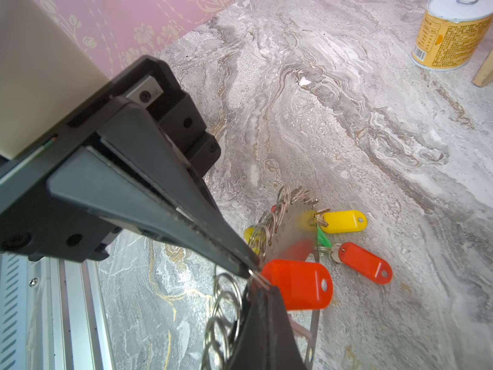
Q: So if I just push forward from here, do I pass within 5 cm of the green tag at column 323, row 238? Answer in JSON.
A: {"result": false}
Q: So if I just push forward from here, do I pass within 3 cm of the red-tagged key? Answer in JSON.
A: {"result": true}
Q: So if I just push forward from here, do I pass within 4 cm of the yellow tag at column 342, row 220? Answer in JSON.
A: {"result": false}
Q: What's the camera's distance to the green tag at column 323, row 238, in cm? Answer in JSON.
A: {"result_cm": 21.5}
